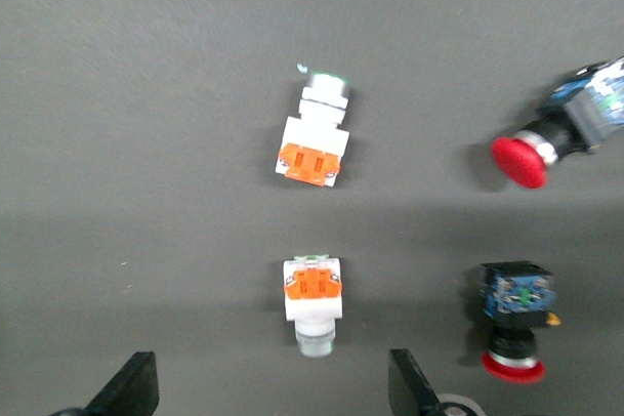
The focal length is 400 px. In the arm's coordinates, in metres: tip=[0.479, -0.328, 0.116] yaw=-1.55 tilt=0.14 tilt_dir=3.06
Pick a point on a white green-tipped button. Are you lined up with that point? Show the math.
White green-tipped button: pixel (315, 304)
Spot straight below the gripper: (285, 291)
Offset right in the picture ≈ 0.019 m
Offset up in the picture ≈ -0.009 m
Picture right, in the arm's axes = (cos(yaw), sin(yaw)) = (cos(-1.55), sin(-1.55)) = (0.021, -1.000)
Picture up, in the arm's axes = (-sin(yaw), cos(yaw)) = (1.000, 0.021)
Move = offset right · picture right + offset up · picture up = 0.019 · (0.021, -1.000) + (-0.009) · (1.000, 0.021) = (-0.009, -0.019) m
Goal = tip + move = (0.479, -0.328) + (-0.009, -0.019) = (0.470, -0.347) m
Length of the move = √((-0.009)² + (-0.019)²) = 0.021 m
Lined up (within 0.02 m)? 0.021 ≥ 0.02, so no
